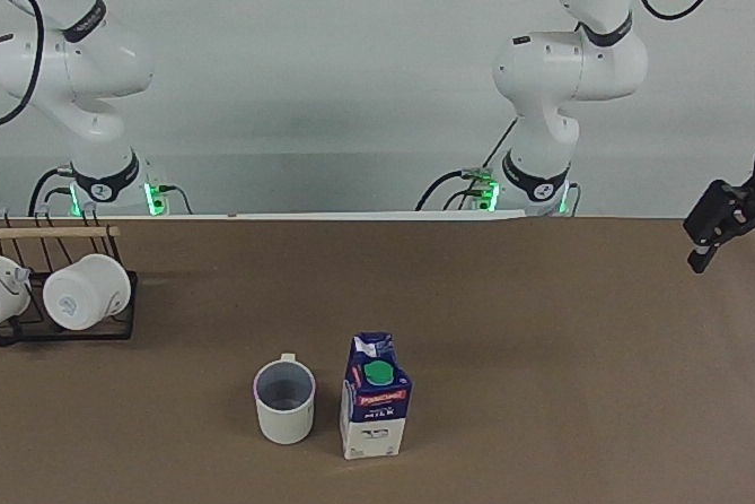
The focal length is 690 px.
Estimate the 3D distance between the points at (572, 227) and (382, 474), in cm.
60.4
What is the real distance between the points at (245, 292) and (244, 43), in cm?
79.3
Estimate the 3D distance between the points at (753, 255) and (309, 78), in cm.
105.9
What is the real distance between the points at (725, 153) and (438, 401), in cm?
147.8
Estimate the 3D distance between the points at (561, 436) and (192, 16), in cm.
123.5
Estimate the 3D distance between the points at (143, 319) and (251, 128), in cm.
90.4
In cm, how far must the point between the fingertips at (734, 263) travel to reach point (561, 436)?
35.5
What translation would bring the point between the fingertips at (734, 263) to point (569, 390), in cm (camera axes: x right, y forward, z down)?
-6.1, 31.7, 14.9
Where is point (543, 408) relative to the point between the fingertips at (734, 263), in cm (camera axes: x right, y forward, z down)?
-10.6, 29.9, 17.5
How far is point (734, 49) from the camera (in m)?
1.692
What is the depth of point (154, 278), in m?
1.156
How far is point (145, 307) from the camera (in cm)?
111.8
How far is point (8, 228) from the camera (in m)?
0.971
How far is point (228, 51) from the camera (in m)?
1.634
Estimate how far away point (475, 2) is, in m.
1.573
